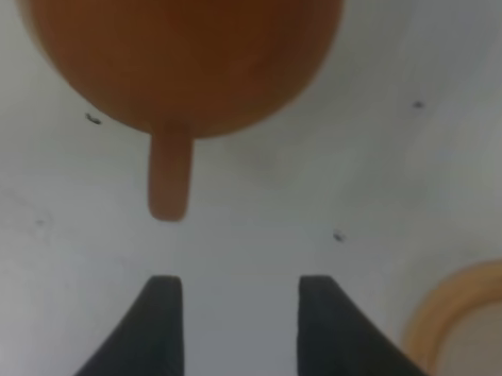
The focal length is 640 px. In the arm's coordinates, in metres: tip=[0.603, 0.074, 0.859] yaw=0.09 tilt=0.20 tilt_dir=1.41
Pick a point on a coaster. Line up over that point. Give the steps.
Coaster: pixel (436, 319)
Where the gripper would land: (219, 156)
Gap right in the picture ≈ 0.082 m
Gap up in the picture ≈ -0.066 m
Picture right, in the arm's axes = (cos(yaw), sin(yaw)) = (cos(0.09), sin(0.09)) = (0.996, 0.090)
Picture up, in the arm's axes = (-sin(yaw), cos(yaw)) = (-0.090, 0.996)
Move = gap right * picture right + gap up * picture up = 0.082 * (0.996, 0.090) + (-0.066) * (-0.090, 0.996) = (0.088, -0.058) m
New position = tip + move = (0.603, 0.074) + (0.088, -0.058) = (0.691, 0.016) m
Length of the move = sqrt(0.088^2 + (-0.058)^2) = 0.105 m
Lined up before the move (within 0.02 m)? 0.105 >= 0.02, so no
